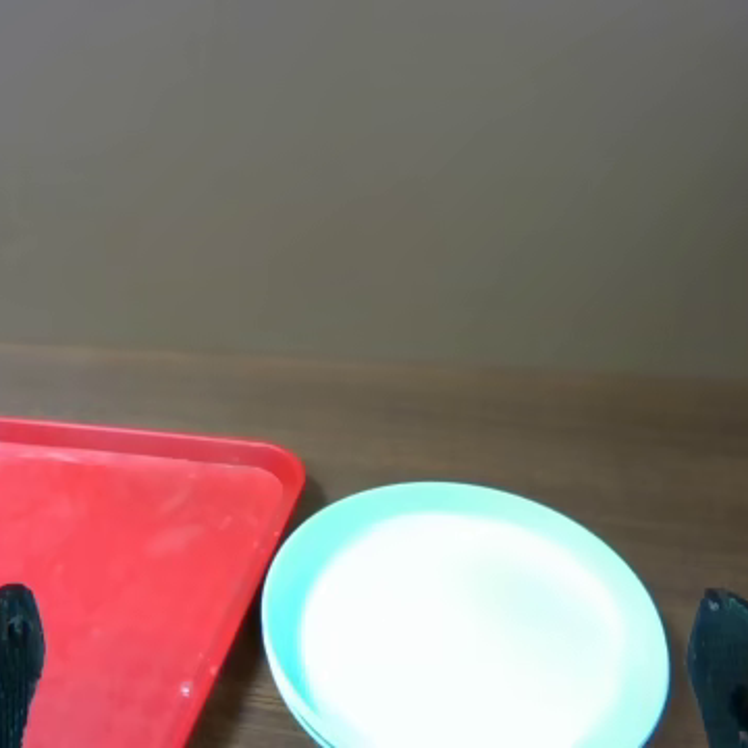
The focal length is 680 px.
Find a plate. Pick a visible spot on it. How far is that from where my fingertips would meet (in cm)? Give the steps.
Where the fingertips would meet: at (364, 619), depth ≈ 9.5 cm
Plate: at (462, 626), depth ≈ 32.6 cm
Forward = object depth - fingertip depth = 32.6 - 9.5 = 23.1 cm
Right of the fingertips ≈ 4.7 cm
Down from the fingertips ≈ 8.9 cm
Total distance = √(forward² + right² + down²) = √(23.1² + 4.7² + 8.9²) = 25.2 cm
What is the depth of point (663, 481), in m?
0.452
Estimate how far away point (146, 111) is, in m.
0.576
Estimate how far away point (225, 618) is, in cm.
33.0
